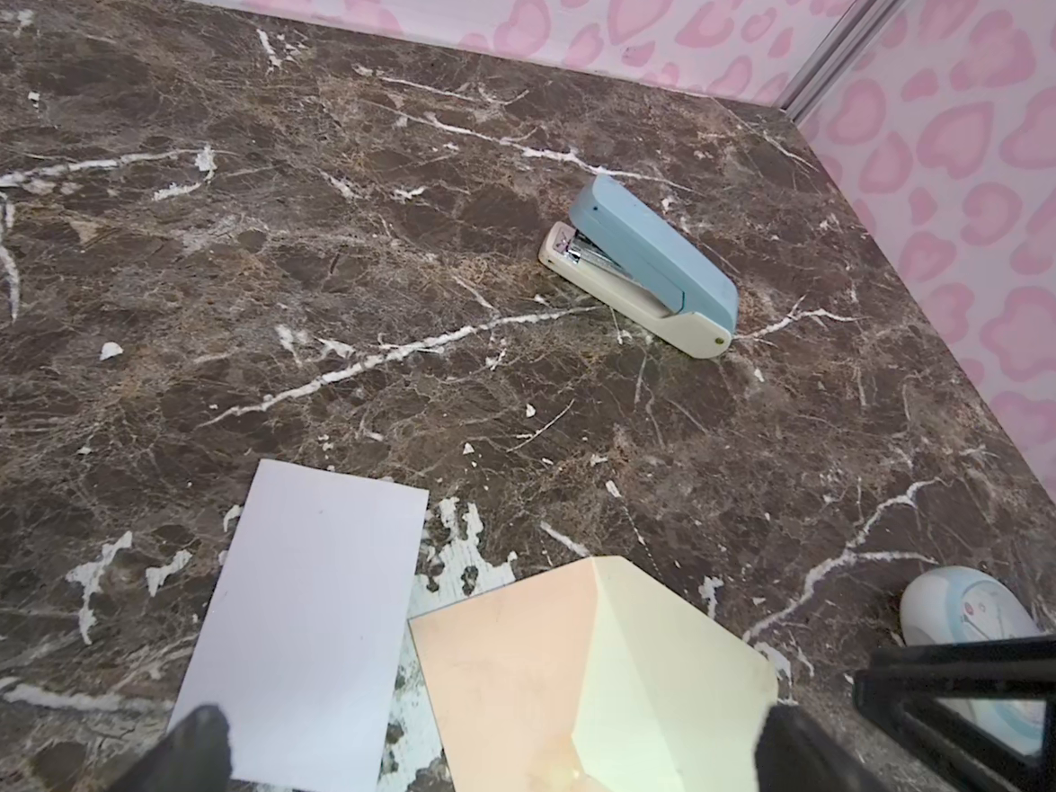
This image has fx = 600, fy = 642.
[request] What's the as-the-crow-flies distance from the envelope near (600, 700) to the blue stapler near (618, 254)?
[reply] about 26.7 centimeters
[request] Longest visible extent of the blue stapler near (618, 254)?
[reply] about 14.7 centimeters
[request] Please identify which of the envelope near (600, 700) and the blue stapler near (618, 254) is nearest the camera.
[reply] the envelope
